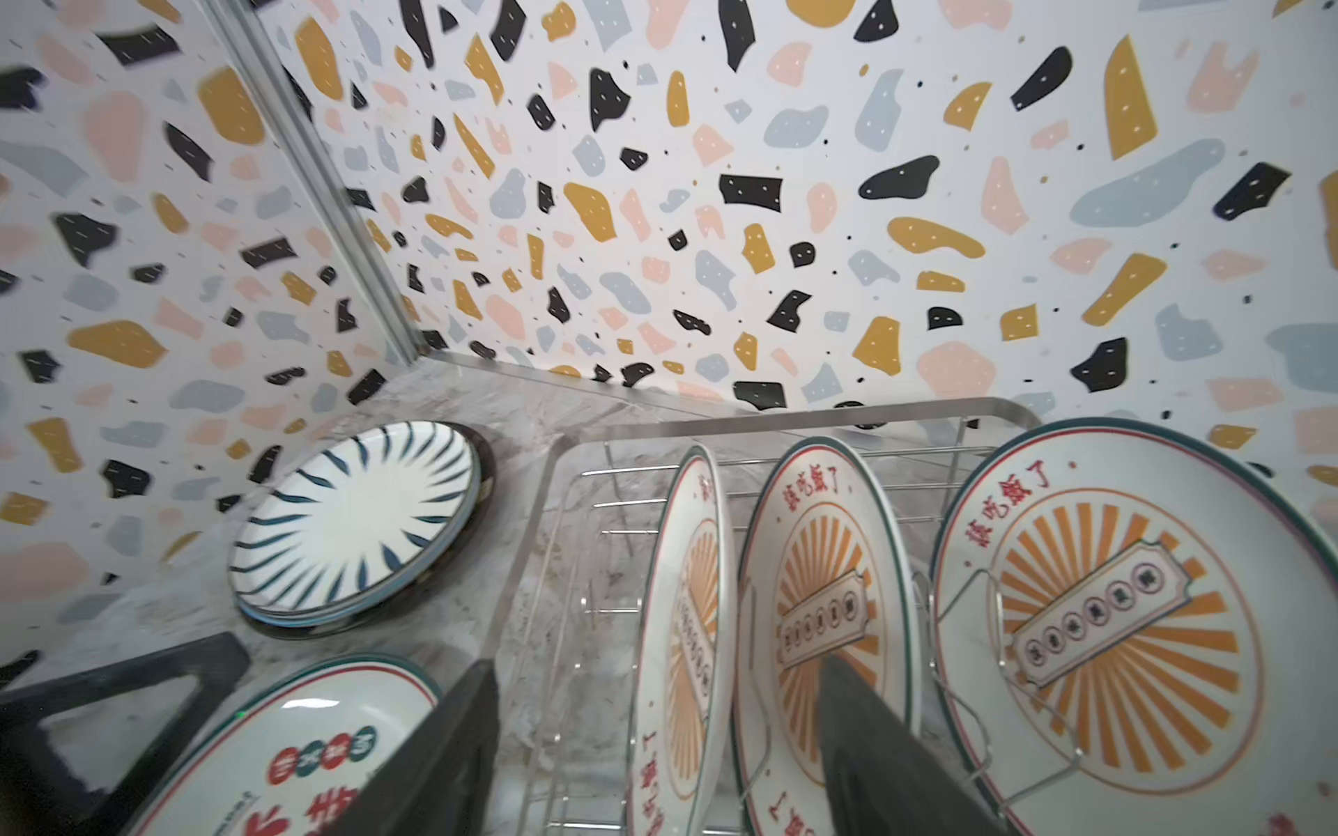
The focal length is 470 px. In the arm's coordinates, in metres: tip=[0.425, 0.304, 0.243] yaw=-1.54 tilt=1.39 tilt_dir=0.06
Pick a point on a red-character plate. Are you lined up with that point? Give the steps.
Red-character plate: at (313, 754)
Going straight down, the gripper lands at: (692, 804)
Error right in the picture ~ -0.252 m
Error up in the picture ~ 0.073 m
Picture right, in the arm's axes = (cos(yaw), sin(yaw)) = (cos(-1.54), sin(-1.54)) = (0.031, -1.000)
Picture up, in the arm's axes = (-sin(yaw), cos(yaw)) = (1.000, 0.031)
Move = error right * picture right + error up * picture up = -0.252 * (0.031, -1.000) + 0.073 * (1.000, 0.031) = (0.065, 0.254) m
Goal = tip + move = (0.425, 0.304) + (0.065, 0.254) = (0.490, 0.558) m
Distance to move = sqrt(0.065**2 + 0.254**2) = 0.262 m
Lined up (within 0.02 m)? 0.262 >= 0.02, so no
